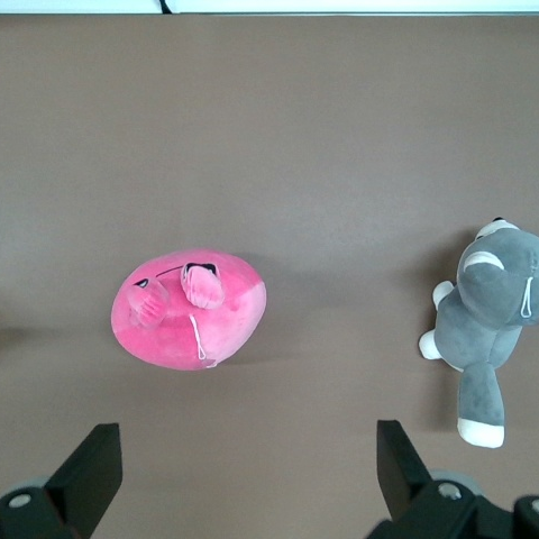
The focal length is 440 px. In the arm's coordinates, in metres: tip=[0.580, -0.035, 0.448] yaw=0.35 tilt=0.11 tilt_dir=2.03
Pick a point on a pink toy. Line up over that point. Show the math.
Pink toy: pixel (190, 308)
Where the gripper would land: (271, 312)
Gap right in the image ≈ -0.083 m
Gap up in the image ≈ 0.021 m
Image right, in the arm's axes = (cos(yaw), sin(yaw)) = (cos(0.35), sin(0.35)) = (0.939, 0.343)
Image up, in the arm's axes = (-sin(yaw), cos(yaw)) = (-0.343, 0.939)
Move = gap right * image right + gap up * image up = -0.083 * (0.939, 0.343) + 0.021 * (-0.343, 0.939) = (-0.085, -0.009) m
Goal = tip + move = (0.580, -0.035) + (-0.085, -0.009) = (0.495, -0.044) m
Length of the move = sqrt((-0.085)^2 + (-0.009)^2) = 0.085 m
Already lined up (within 0.02 m)? 0.085 >= 0.02, so no
